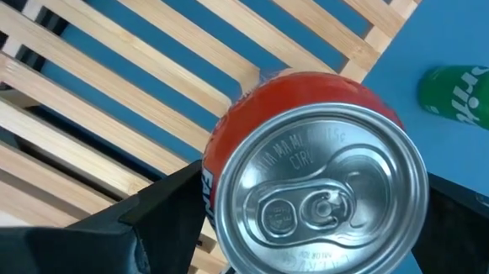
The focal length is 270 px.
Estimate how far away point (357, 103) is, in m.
0.074
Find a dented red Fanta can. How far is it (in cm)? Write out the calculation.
Location: (315, 180)
Opposite edges: (203, 173), (426, 173)
Span in the image = 426 − 203 = 223 px
True span ≈ 6.4 cm
Distance from the camera = focal length × true span / span in the image = 270 × 6.4 / 223 = 7.7 cm
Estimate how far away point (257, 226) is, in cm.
7.6
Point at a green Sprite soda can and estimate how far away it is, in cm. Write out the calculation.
Location: (480, 96)
Opposite edges: (478, 125), (479, 66)
Span in the image = √((479 − 478)² + (125 − 66)²) = 59 px
True span ≈ 6.2 cm
Distance from the camera = focal length × true span / span in the image = 270 × 6.2 / 59 = 28.4 cm
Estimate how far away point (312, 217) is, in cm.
7.7
